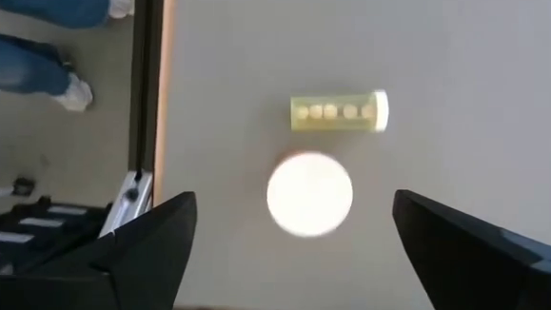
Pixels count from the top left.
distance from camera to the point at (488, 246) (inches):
3
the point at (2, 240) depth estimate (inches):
12
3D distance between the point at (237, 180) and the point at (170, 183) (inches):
2
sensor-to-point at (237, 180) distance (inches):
9
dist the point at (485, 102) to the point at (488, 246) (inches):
7
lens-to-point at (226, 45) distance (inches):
9
